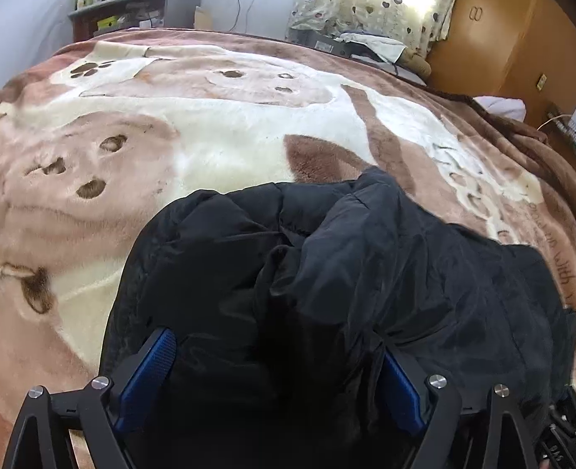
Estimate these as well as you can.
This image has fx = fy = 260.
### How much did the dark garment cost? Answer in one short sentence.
The photo can't show what the garment cost.

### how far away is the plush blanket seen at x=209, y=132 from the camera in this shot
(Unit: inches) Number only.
11.0

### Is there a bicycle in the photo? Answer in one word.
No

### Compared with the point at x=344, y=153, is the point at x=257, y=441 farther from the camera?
Nope

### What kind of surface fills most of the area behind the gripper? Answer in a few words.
A soft, patterned blanket

